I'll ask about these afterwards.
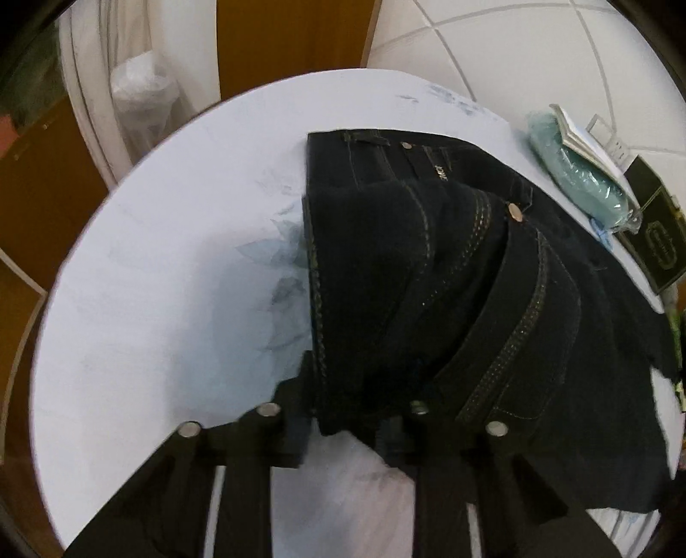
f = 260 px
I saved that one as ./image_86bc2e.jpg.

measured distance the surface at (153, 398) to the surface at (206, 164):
19.7 cm
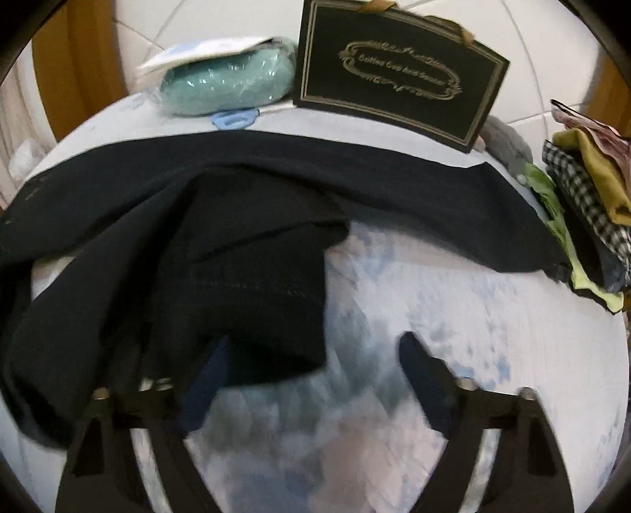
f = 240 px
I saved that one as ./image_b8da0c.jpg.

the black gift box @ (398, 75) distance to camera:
23.2 cm
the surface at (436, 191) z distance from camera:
21.4 cm
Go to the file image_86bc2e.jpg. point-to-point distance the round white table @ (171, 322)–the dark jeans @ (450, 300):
15.4 cm
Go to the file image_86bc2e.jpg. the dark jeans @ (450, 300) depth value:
10.8 cm
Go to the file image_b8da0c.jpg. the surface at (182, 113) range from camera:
24.8 cm
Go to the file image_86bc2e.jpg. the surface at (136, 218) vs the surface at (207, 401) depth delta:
4.4 cm
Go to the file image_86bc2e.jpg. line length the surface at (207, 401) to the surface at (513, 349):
15.8 cm
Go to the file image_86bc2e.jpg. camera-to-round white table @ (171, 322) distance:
13.6 cm
